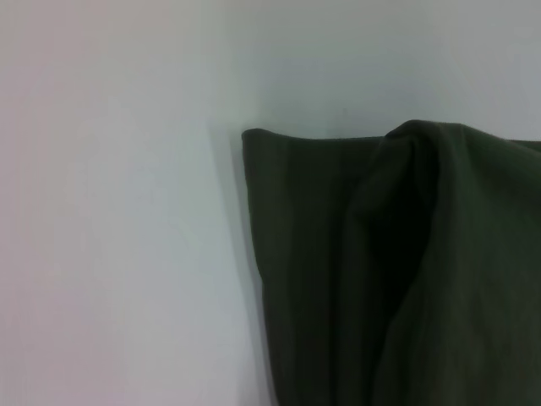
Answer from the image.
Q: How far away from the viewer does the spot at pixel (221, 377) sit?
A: About 19.4 centimetres.
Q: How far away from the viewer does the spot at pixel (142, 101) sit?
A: About 21.2 centimetres.
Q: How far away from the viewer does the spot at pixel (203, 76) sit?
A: About 22.8 centimetres.
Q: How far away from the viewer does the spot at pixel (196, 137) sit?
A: About 21.8 centimetres.
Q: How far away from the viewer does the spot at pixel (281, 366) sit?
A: About 20.4 centimetres.
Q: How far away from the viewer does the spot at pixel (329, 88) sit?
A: About 25.4 centimetres.
